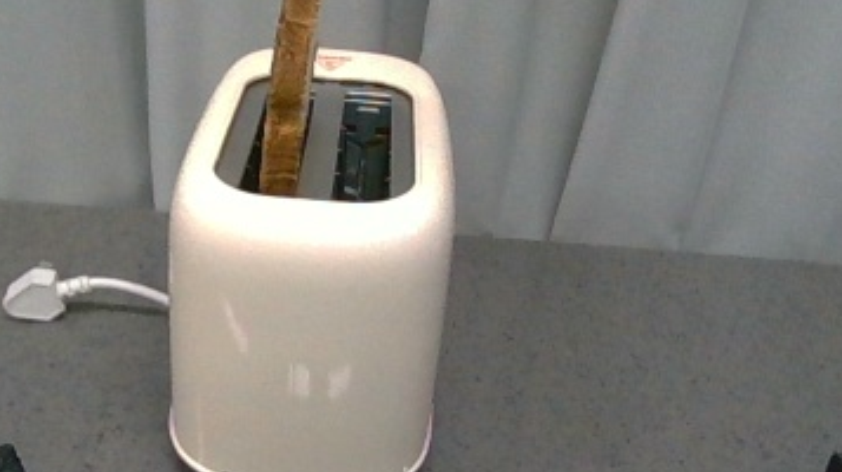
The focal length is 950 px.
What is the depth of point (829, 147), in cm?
66.1
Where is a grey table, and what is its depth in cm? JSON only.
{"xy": [635, 463], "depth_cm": 51.9}
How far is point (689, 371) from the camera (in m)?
0.59
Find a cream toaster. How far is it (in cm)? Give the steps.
Pixel: (303, 300)
Edge pixels: (170, 265), (443, 283)
Apparent span = √((443 - 170)² + (283 - 265)²) = 274 px
Real span ≈ 12.1 cm
Depth = focal length · real span / apparent span = 950 · 12.1 / 274 = 42.0 cm
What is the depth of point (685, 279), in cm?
68.8
